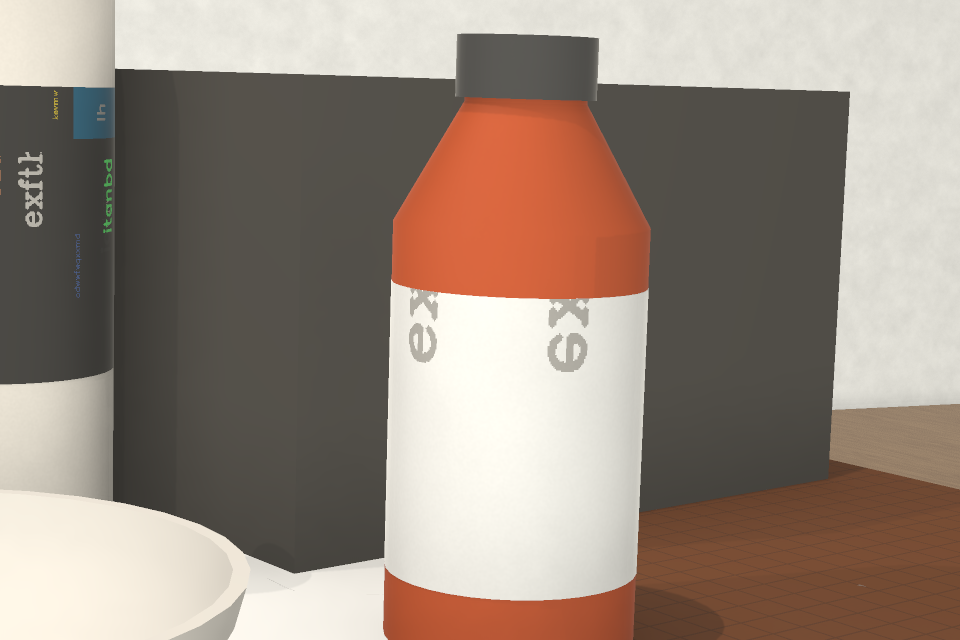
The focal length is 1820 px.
### Is the spot at pixel <207, 432> more remote from the camera than the spot at pixel <513, 538>? Write 1 for yes and 0 for no.
1

### From this vantage point, how far off is the bottle located at <516, 362> in cm? Digits only.
36.4

### Where along the depth axis is the spot at pixel <657, 33>, counting from the camera in cm? Digits only.
440.2

### Please tell me the depth of the spot at pixel <527, 530> as seen from the camera. Give it in cm. Digits only.
36.9

### Is the spot at pixel <695, 98> nearer than 120 cm to the camera or not? Write 1 for yes and 0 for no.
1

### Checking: how far is the spot at pixel <657, 33> from the spot at pixel <527, 530> in cm? Digits only.
412.1

### How much distance separates the camera from the spot at pixel <688, 213> in cm? Digits only.
51.3

### What is the depth value of the spot at pixel <765, 496> in cm? Digits only.
54.2

